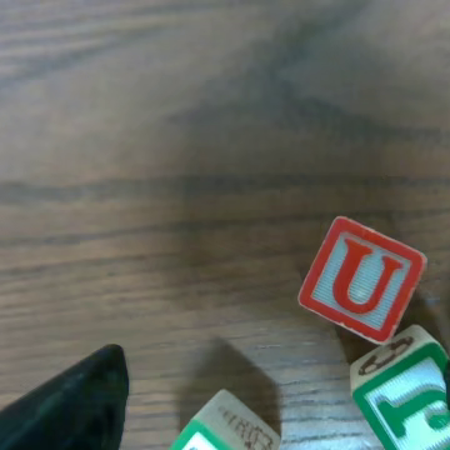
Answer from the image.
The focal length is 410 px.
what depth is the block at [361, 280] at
12.2cm.
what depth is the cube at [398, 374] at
11.8cm.
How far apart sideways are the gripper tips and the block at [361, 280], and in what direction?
Right: 2.5cm.
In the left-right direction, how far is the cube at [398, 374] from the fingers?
Right: 3.5cm.
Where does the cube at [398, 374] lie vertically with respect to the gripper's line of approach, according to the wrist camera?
Down: 1.9cm.
